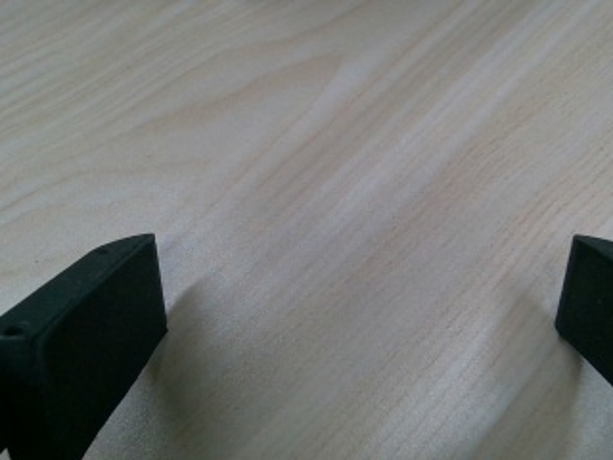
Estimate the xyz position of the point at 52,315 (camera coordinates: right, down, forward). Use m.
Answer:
(-0.038, 0.013, 0.064)

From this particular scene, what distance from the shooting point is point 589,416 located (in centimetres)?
12.0

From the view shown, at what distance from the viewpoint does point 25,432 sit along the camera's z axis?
6.4 centimetres

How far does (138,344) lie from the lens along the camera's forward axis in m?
0.086

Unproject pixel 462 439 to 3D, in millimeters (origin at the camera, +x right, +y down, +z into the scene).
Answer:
(46, 62, 120)

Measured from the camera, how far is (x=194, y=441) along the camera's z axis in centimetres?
12.5

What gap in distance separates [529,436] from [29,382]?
12.7 cm

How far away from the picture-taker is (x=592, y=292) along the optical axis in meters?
0.086

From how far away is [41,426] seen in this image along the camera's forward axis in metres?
0.064

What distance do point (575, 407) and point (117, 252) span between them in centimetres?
13.5

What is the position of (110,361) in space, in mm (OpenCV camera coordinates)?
(-36, 24, 78)

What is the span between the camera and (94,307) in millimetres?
72

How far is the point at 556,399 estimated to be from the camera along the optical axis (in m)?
0.124

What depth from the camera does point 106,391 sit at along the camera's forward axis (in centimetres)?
7.7
